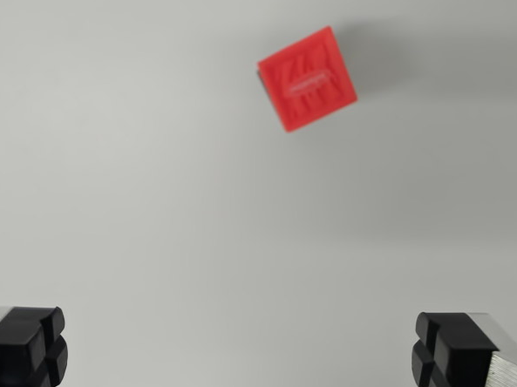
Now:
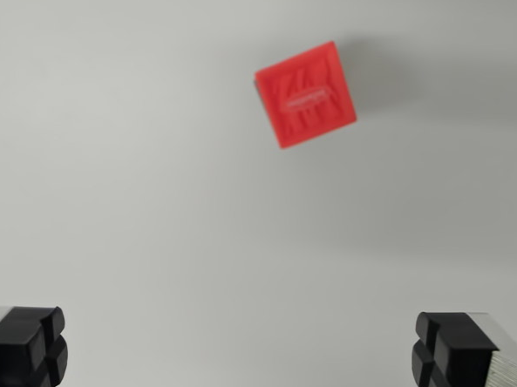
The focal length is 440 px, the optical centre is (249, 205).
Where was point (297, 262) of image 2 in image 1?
[309, 243]
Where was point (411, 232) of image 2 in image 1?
[418, 206]
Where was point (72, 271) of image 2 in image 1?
[96, 266]
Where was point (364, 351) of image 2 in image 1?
[380, 325]
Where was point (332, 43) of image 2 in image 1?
[329, 28]
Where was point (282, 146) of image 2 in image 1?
[287, 130]
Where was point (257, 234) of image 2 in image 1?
[269, 219]
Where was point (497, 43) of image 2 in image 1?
[489, 17]
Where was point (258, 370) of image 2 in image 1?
[279, 349]
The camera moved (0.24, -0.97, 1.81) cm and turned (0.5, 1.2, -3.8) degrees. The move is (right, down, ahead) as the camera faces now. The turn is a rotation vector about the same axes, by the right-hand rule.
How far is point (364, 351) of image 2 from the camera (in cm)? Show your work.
In image 1: (380, 325)
Lens distortion: small
Corrected for the turn = (380, 325) rotated by (-0.5, -1.2, 3.8) degrees = (362, 337)
Shift in y = 337 - 351 = -14 px
Pixels from centre = 337 - 205 = 132 px
Depth = (focal length * move down - pixels from centre * move ahead) / shift = (440 * (-0.97) - 132 * 1.81) / (-14) = (-426.8 - 238.92) / (-14) = -665.72 / (-14) = 47.6 cm
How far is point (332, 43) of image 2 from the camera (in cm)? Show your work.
In image 1: (329, 28)
Lens distortion: small
Corrected for the turn = (329, 28) rotated by (-0.5, -1.2, 3.8) degrees = (331, 38)
Shift in y = 38 - 43 = -5 px, too small to triangulate
Estimated depth ≈ 28.5 cm
